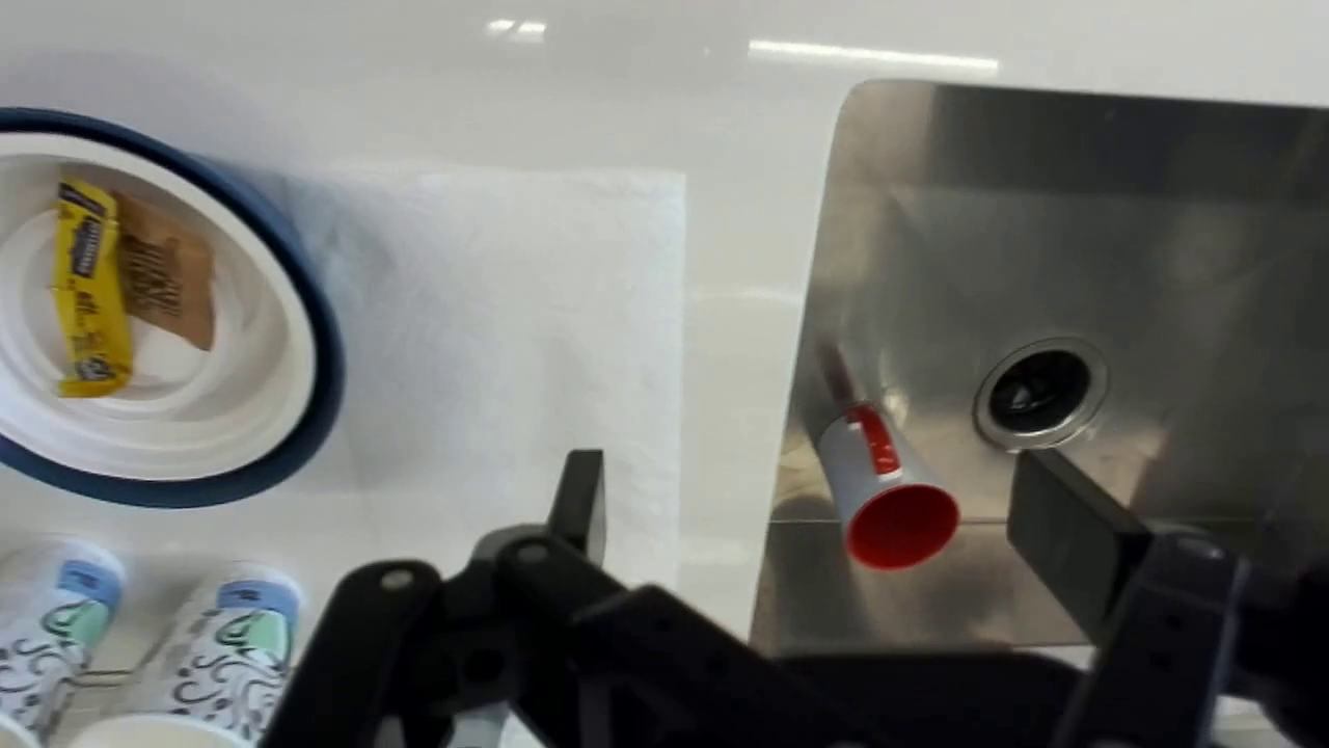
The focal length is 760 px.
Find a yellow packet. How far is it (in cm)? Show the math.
Pixel: (92, 297)
Edges: (84, 182), (98, 397)
Size in the image = √((98 - 84)² + (397 - 182)²) = 215 px
Physical size ≈ 9.5 cm
Distance = focal length × physical size / size in the image = 760 × 9.5 / 215 = 33.6 cm
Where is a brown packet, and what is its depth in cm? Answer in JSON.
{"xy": [166, 273], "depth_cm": 32.3}
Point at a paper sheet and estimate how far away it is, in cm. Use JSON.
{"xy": [508, 321], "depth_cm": 38.5}
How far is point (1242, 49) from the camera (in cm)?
33.8
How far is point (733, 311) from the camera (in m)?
0.39
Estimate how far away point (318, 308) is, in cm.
31.7
